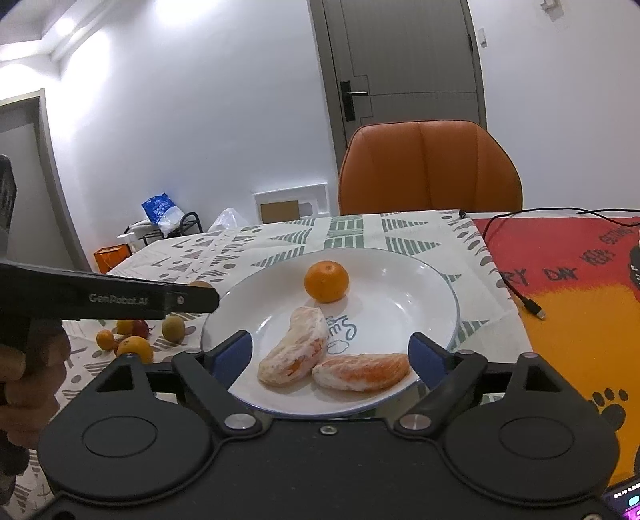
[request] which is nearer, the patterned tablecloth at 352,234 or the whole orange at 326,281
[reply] Should be the whole orange.
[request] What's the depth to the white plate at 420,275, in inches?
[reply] Looks like 10.2 in.
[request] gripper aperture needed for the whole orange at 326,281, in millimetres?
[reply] roughly 45 mm
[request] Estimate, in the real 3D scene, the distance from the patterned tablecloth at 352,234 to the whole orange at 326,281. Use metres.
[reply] About 0.173 m, straight-line.
